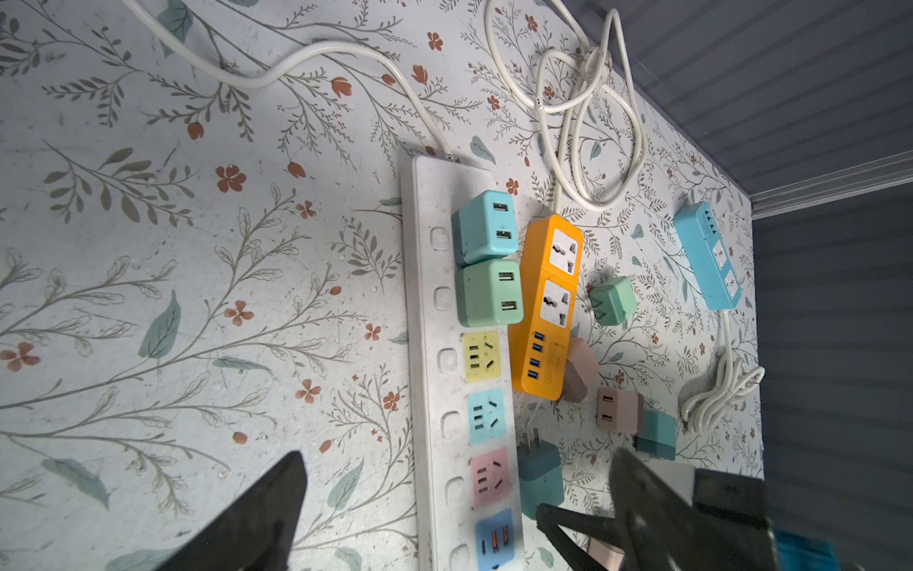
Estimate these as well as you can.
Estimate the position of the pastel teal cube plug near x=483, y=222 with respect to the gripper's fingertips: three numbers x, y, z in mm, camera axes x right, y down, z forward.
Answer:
[18, -88, 115]
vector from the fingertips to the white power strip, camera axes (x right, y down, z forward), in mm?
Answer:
[8, 86, 133]
